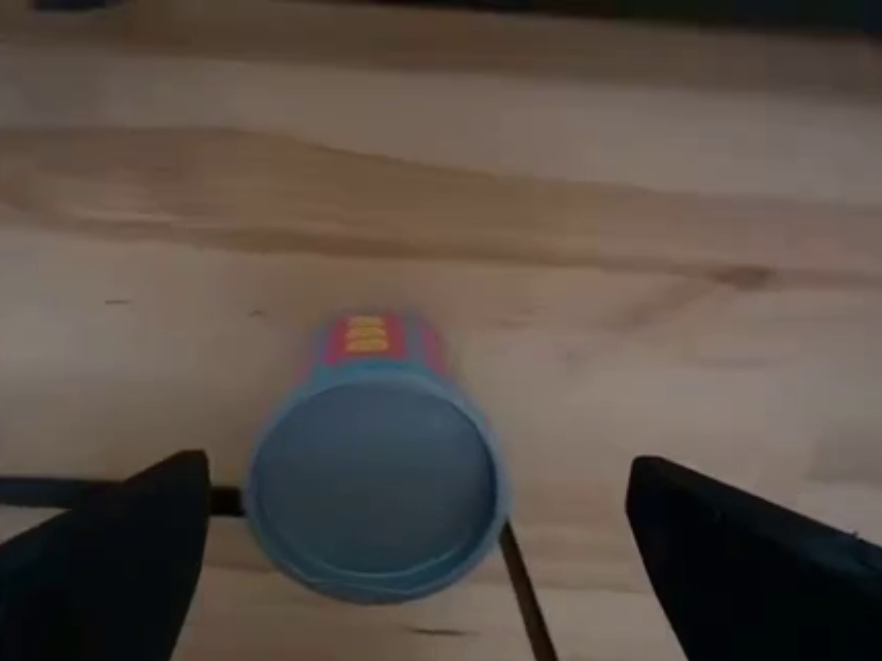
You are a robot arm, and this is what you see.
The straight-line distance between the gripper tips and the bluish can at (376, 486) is 47 mm.
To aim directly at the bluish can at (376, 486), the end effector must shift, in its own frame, down.
